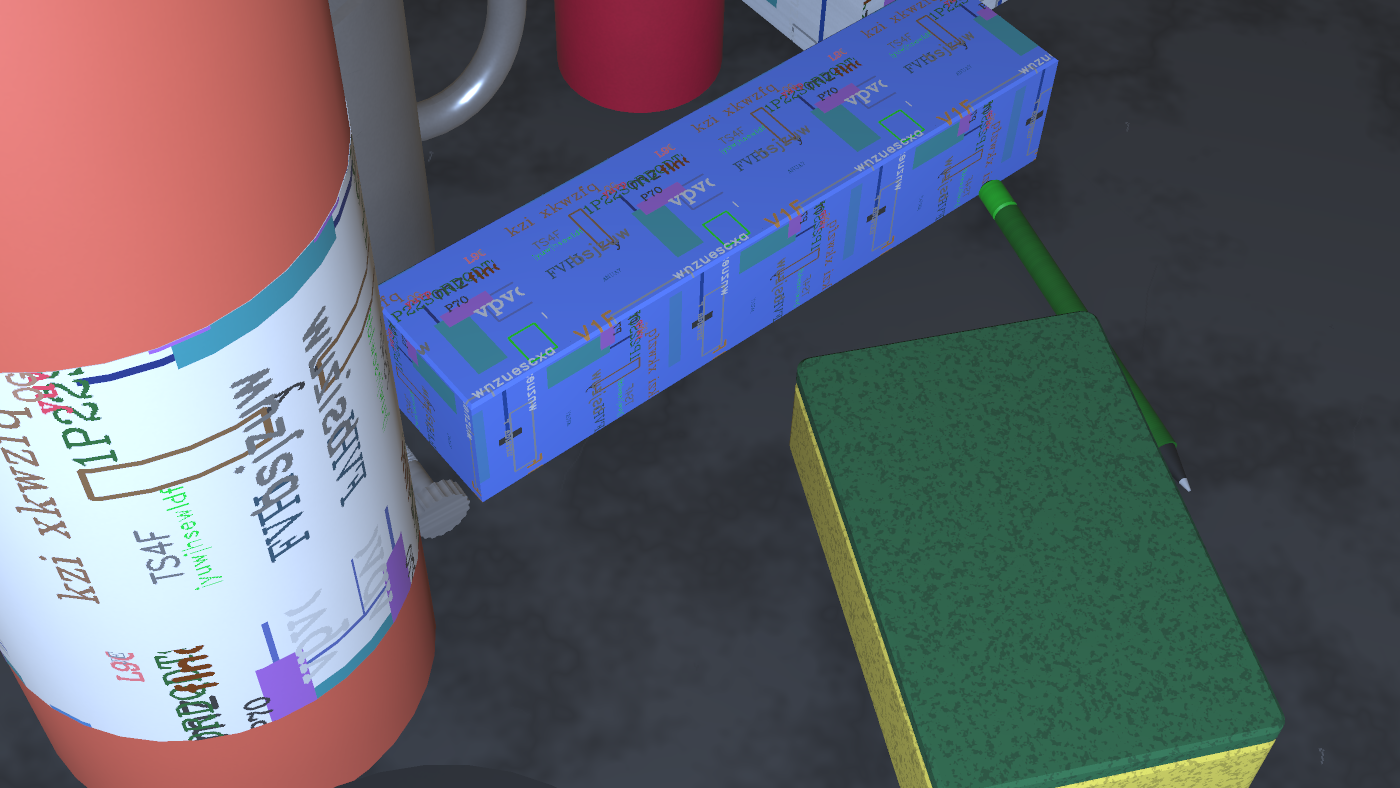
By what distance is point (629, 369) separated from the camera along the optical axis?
0.45 meters

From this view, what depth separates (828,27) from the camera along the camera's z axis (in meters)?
0.53

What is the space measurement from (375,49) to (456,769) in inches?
6.15

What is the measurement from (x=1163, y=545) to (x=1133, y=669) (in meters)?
0.03

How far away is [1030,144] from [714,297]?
11.2cm

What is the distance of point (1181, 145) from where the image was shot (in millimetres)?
526

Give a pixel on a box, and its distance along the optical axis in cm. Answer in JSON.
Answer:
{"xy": [706, 233], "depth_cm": 45.0}

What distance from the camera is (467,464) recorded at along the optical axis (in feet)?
1.45

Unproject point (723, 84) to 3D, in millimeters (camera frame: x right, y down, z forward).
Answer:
(7, -88, 536)

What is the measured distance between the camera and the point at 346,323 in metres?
0.31

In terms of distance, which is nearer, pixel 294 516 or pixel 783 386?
pixel 294 516

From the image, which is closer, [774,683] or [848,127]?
[774,683]

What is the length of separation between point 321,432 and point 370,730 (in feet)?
0.33

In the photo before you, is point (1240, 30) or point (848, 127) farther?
point (1240, 30)

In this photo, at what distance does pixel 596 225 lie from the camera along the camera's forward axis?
1.480 feet

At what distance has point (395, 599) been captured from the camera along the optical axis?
37.8 centimetres

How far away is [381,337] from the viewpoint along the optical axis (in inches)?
13.29

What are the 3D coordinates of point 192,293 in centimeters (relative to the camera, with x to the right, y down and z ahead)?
(-7.3, -1.4, 27.3)
